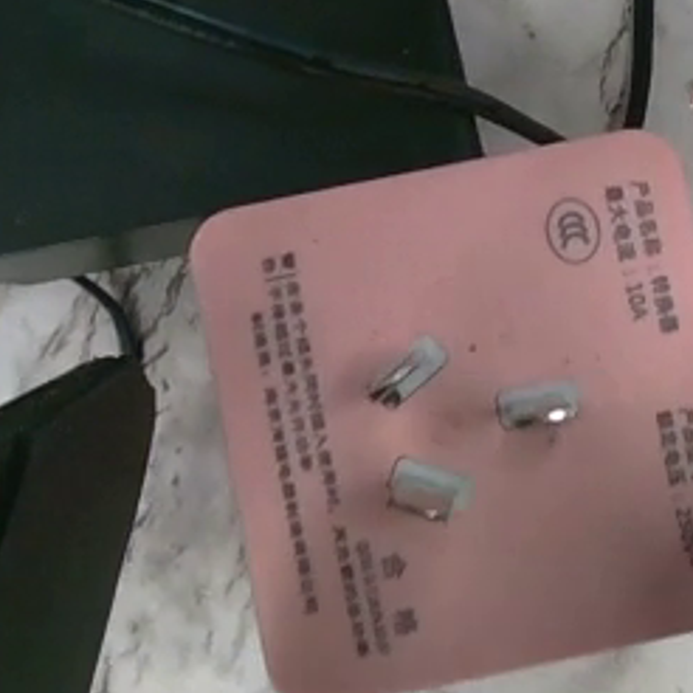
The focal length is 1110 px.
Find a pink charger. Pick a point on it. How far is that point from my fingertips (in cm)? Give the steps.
Where the fingertips would meet: at (457, 393), depth ≈ 14.9 cm
Pink charger: at (488, 477), depth ≈ 12.9 cm
Forward = object depth − fingertip depth = 12.9 − 14.9 = -2.0 cm
Right of the fingertips ≈ 0.4 cm
Down from the fingertips ≈ 0.7 cm
Distance = √(forward² + right² + down²) = √((-2.0)² + 0.4² + 0.7²) = 2.2 cm
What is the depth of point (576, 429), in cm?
12.9
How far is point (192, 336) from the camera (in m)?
0.189
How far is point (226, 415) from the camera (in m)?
0.129
